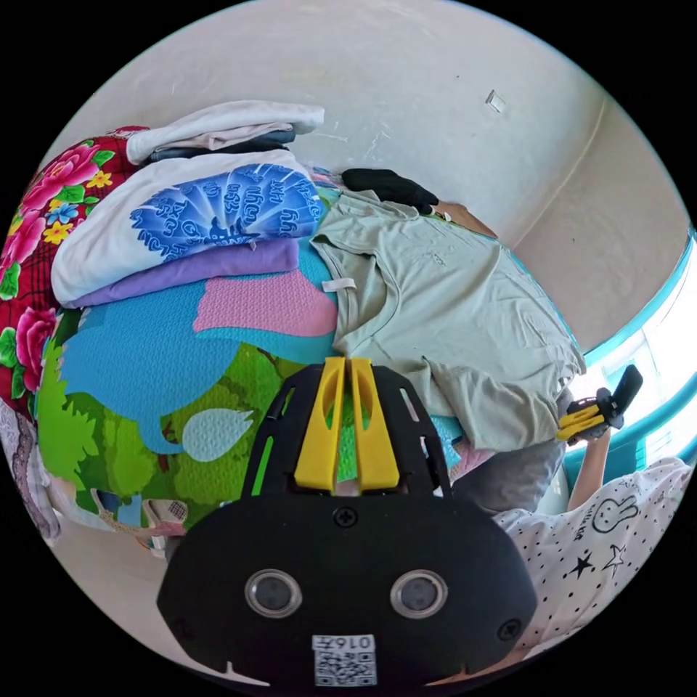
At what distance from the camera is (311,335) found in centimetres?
25.7

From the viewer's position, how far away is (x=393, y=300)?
32.2cm

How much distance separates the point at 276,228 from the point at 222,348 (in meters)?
0.157

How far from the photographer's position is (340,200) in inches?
19.83

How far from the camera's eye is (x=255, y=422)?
18.9cm

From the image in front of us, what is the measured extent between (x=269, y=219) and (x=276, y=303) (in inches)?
4.42

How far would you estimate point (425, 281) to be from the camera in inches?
15.22

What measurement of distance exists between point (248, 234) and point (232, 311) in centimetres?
10.0

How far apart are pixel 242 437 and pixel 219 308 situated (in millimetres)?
172

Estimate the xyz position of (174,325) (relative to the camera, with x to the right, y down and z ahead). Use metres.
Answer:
(-0.230, -0.039, 0.207)

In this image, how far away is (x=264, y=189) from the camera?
185 mm

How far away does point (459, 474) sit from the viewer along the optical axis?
0.282 meters

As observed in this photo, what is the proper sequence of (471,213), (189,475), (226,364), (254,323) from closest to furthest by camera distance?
(189,475), (226,364), (254,323), (471,213)

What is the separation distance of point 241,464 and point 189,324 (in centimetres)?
18.5

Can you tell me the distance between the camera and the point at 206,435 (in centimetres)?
16.6

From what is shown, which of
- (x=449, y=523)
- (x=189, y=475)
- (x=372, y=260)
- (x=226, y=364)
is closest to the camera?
(x=449, y=523)

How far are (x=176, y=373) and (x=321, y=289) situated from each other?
23.2cm

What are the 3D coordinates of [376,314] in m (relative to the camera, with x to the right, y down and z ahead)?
(0.038, -0.061, 0.300)

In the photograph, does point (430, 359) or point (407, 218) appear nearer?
point (430, 359)

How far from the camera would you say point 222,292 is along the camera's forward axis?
0.830 feet

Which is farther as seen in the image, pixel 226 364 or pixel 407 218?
pixel 407 218

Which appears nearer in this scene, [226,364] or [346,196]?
[226,364]

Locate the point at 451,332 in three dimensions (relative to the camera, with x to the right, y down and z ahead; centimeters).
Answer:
(18.1, -4.2, 34.4)
